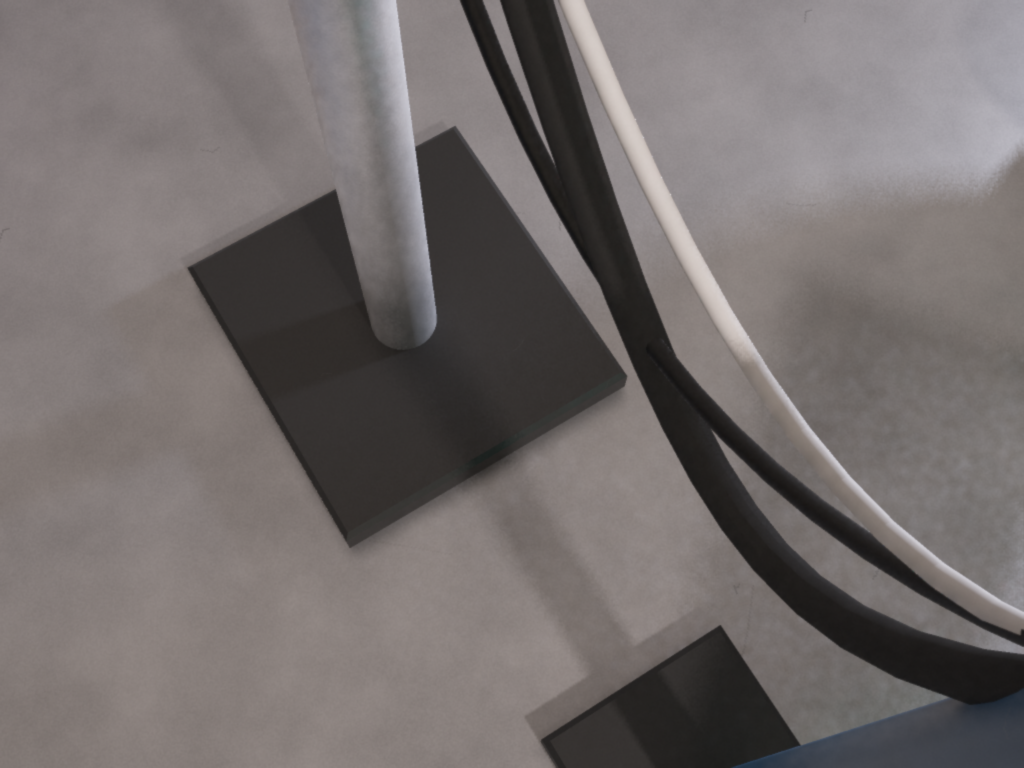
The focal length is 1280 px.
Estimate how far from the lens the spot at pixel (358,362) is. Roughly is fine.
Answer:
0.46 m
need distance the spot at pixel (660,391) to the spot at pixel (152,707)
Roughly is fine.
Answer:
0.28 m
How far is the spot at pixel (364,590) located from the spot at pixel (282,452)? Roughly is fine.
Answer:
0.06 m
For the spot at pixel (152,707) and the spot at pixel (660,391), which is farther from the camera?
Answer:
The spot at pixel (152,707)
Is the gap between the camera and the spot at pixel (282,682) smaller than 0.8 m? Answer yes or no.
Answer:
Yes
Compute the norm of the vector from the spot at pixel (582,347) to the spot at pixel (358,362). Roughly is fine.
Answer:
0.08 m
